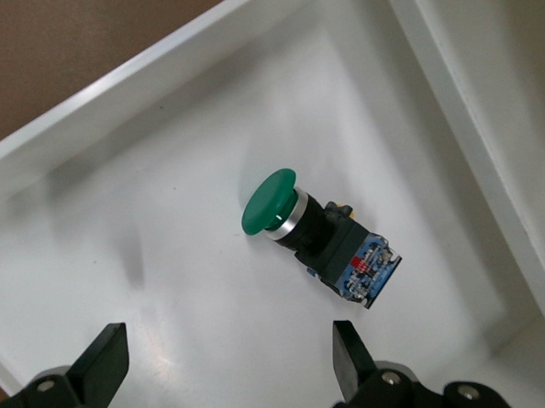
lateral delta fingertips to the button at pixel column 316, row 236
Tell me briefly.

Estimate: 42 mm right.

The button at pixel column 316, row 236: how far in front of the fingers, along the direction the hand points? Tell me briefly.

16 mm from the fingertips.

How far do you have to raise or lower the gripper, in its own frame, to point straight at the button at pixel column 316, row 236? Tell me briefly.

40 mm up relative to the gripper axis.

